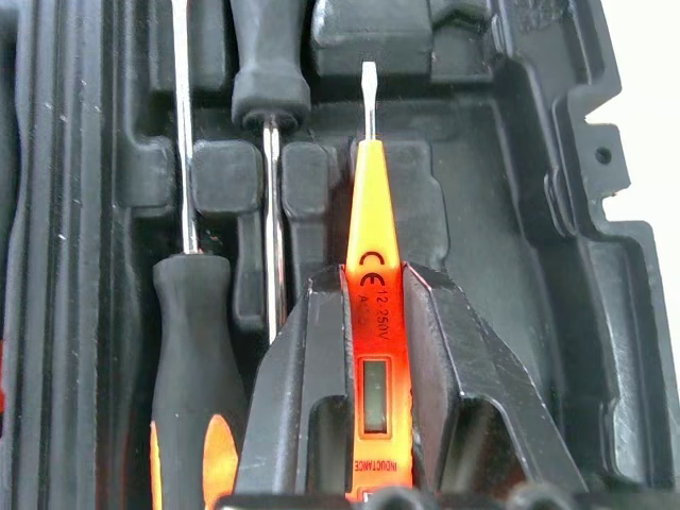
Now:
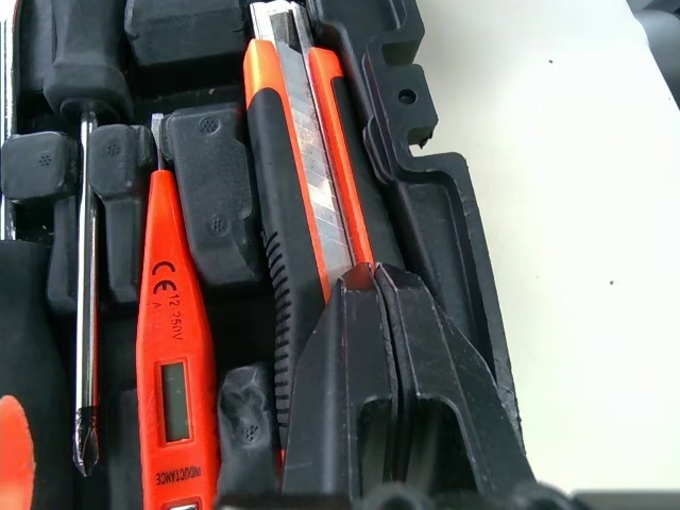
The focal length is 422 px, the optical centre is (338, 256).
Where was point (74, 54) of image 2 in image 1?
[267, 62]
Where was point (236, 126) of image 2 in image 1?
[430, 162]
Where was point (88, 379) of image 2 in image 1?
hidden
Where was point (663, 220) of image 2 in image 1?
out of view
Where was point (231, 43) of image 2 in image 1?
[415, 63]
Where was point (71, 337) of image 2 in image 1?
[255, 354]
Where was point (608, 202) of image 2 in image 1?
out of view
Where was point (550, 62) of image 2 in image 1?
out of view
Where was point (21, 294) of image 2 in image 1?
[216, 312]
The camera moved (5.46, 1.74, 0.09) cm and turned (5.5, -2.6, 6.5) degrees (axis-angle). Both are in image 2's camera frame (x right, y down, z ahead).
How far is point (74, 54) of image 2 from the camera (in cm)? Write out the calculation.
Same point in image 1: (267, 62)
Lens distortion: small
With the camera's turn undone = (267, 62) rotated by (-5.5, 2.6, -6.5) degrees = (271, 118)
Parallax in x = 271 - 74 = 197 px
Pixels from centre = 271 - 338 = -67 px
Depth = (focal length × move right - pixels from centre × move ahead) / parallax = (422 × 5.46 - (-67) × 0.09) / 197 = (2304.12 - (-6.03)) / 197 = 2310.15 / 197 = 11.7 cm
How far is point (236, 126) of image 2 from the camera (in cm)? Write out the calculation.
Same point in image 1: (430, 162)
Lens distortion: small
With the camera's turn undone = (430, 162) rotated by (-5.5, 2.6, -6.5) degrees = (439, 192)
Parallax in x = 439 - 236 = 203 px
Pixels from centre = 439 - 338 = 101 px
Depth = (focal length × move right - pixels from centre × move ahead) / parallax = (422 × 5.46 - 101 × 0.09) / 203 = (2304.12 - 9.09) / 203 = 2295.03 / 203 = 11.3 cm
